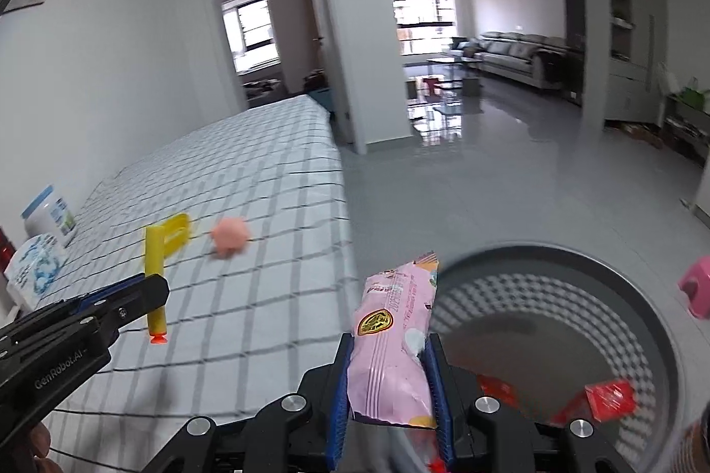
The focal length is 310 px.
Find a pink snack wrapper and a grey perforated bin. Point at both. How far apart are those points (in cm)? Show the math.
Pink snack wrapper: pixel (388, 391), depth: about 9.1 cm
Grey perforated bin: pixel (546, 320), depth: about 32.4 cm
Offset in the image plane: about 18.2 cm
Depth offset = 32.4 - 9.1 = 23.3 cm
Total distance = sqrt(offset in the image plane^2 + depth offset^2) = sqrt(18.2^2 + 23.3^2) = 29.6 cm
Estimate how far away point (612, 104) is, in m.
2.252
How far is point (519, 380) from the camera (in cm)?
35.7
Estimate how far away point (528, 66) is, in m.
3.296
